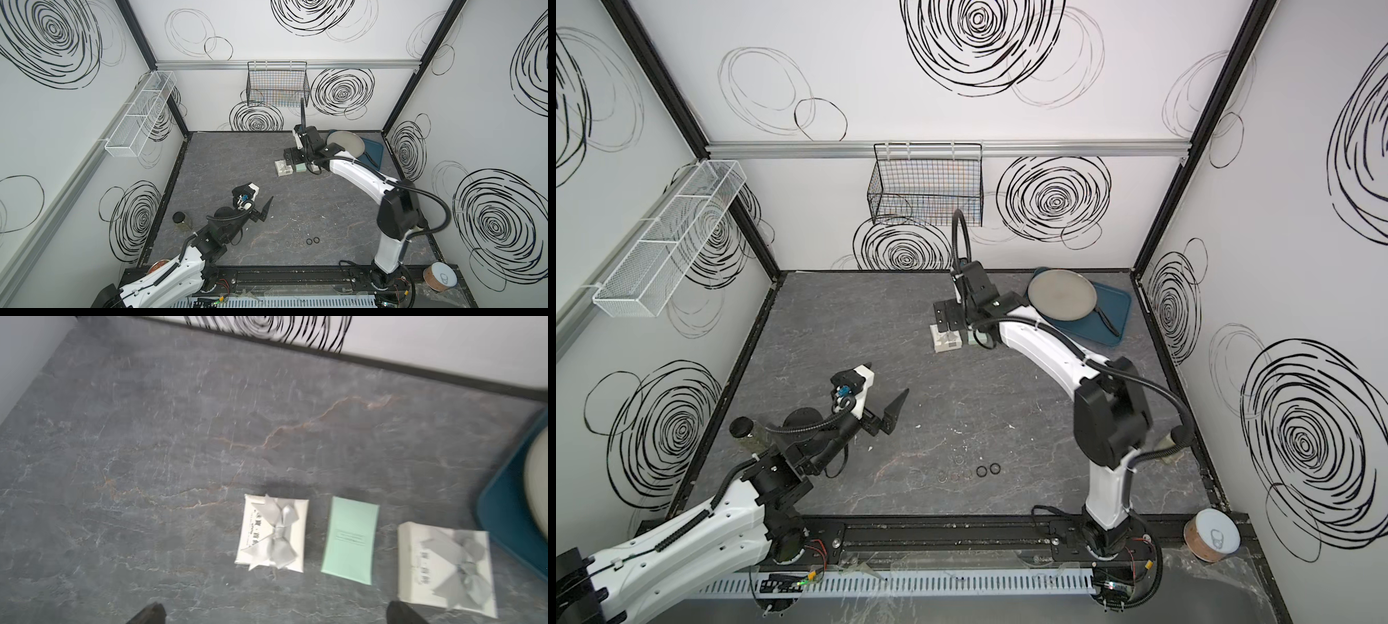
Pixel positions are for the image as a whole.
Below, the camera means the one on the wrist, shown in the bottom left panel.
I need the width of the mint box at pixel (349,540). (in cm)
Roughly 4.9 centimetres.
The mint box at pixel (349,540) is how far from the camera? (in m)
Roughly 0.246 metres.
